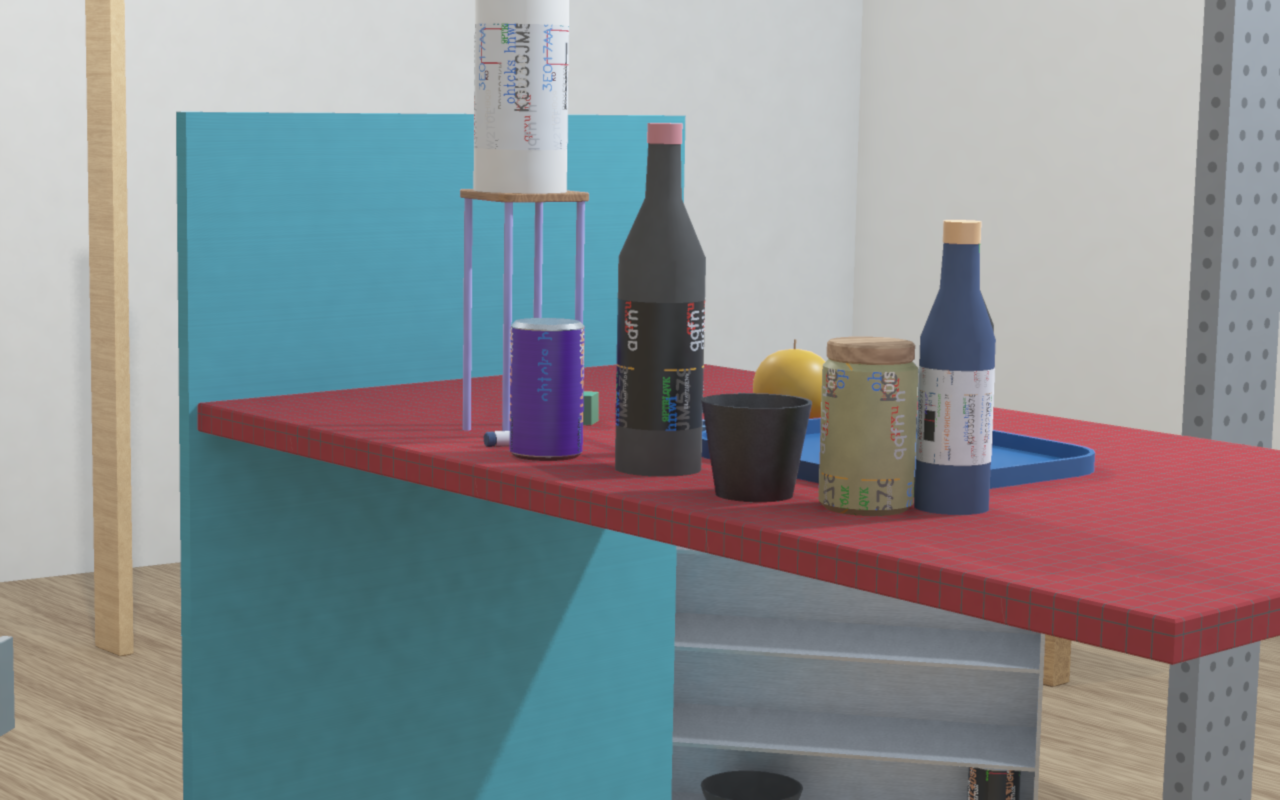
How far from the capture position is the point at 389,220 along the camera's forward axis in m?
2.437

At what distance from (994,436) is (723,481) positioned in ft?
1.286

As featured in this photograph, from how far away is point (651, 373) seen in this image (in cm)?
190.4

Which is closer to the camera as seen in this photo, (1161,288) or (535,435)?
(535,435)

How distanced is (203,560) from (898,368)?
903 mm

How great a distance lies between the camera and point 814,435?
7.024 ft

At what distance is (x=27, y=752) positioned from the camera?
3978 millimetres

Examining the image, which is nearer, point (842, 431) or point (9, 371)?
point (842, 431)

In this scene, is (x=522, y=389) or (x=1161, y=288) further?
(x=1161, y=288)

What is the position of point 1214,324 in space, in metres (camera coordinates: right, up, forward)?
(0.854, 0.112, 3.309)

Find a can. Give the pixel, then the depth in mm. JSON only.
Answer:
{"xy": [546, 389], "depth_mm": 1972}

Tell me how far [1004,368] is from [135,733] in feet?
9.610

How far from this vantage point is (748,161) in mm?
6415

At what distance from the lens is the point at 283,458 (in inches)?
93.70

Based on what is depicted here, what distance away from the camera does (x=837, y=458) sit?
1.754m

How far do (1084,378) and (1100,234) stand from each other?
1.270ft

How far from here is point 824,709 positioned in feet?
10.841

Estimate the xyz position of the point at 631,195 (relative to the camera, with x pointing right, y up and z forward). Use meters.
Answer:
(-0.010, 0.245, 2.670)
